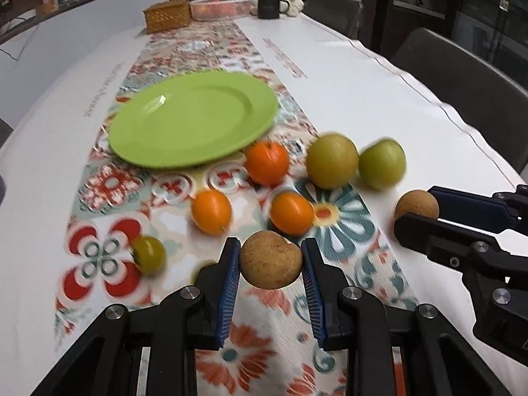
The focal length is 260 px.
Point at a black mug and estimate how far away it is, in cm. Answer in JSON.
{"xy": [267, 2], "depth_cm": 75.3}
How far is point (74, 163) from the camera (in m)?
0.26
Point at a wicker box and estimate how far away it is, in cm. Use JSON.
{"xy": [170, 15], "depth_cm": 71.3}
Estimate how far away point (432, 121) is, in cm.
34.1
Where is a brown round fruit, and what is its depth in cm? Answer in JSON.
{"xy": [272, 262], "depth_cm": 10.4}
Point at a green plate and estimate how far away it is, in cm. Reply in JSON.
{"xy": [186, 120], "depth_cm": 30.7}
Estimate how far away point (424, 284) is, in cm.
16.7
